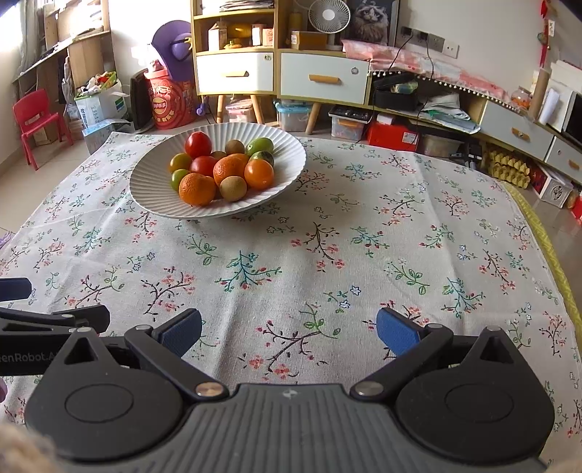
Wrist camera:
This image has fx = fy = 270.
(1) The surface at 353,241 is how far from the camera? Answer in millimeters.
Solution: 261
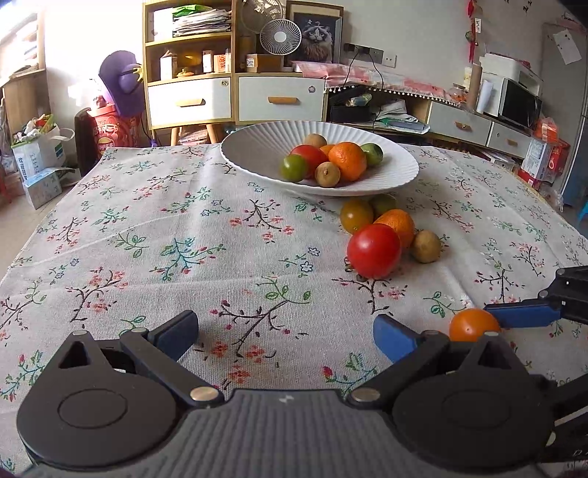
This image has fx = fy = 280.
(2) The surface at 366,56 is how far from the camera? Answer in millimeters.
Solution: 1089
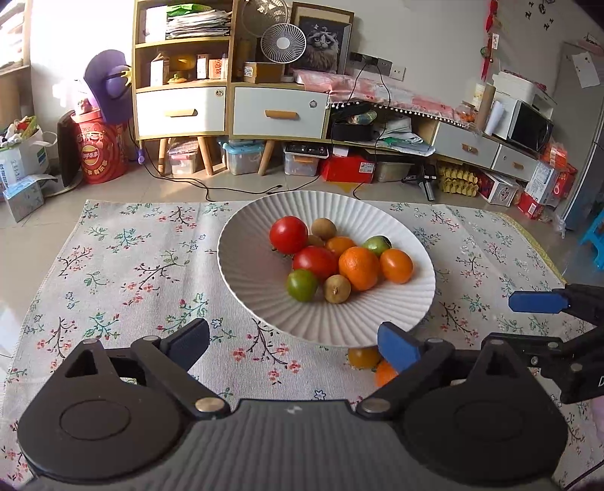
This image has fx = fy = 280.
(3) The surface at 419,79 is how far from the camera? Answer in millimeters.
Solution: 1154
